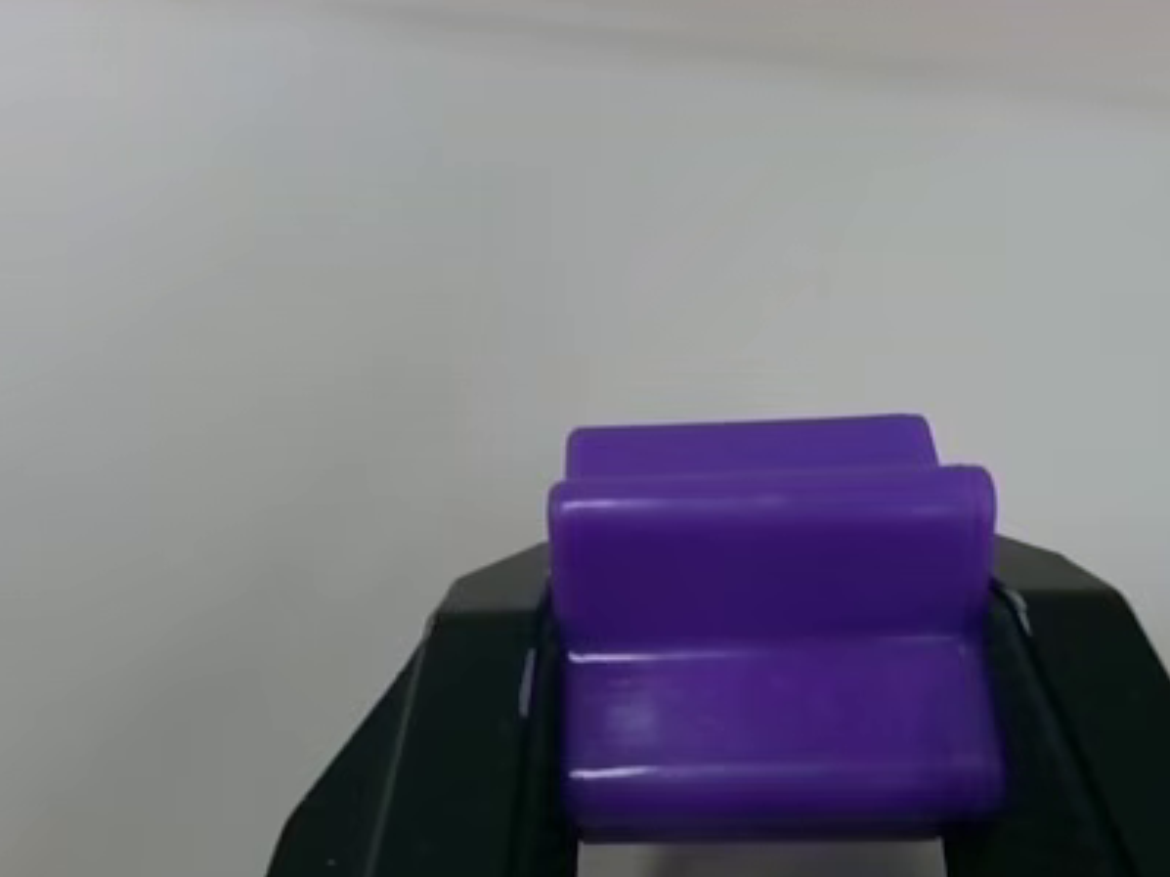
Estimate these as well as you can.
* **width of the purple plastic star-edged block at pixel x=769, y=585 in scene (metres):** 0.029
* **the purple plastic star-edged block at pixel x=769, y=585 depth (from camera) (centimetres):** 7.8
